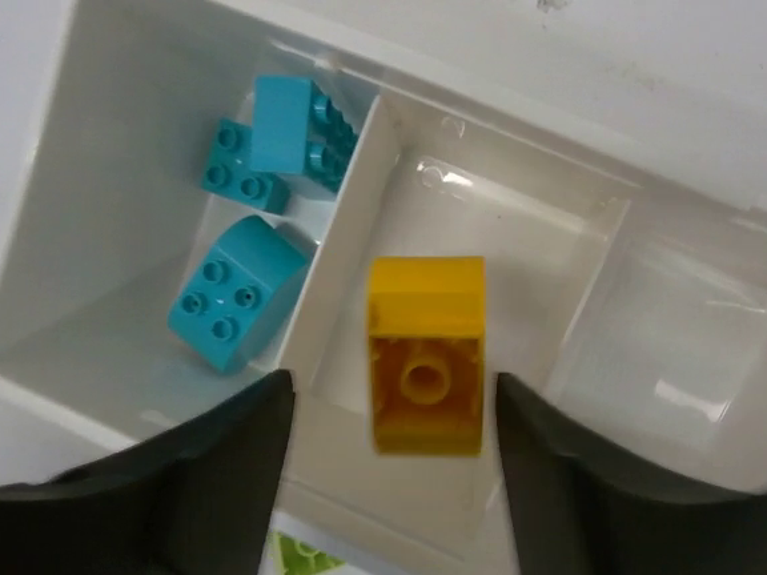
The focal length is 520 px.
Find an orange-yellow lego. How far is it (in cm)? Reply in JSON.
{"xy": [425, 312], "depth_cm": 13.2}
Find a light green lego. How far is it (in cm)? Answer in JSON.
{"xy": [298, 562], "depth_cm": 23.3}
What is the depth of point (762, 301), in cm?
22.1
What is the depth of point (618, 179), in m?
0.153
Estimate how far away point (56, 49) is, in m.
0.151
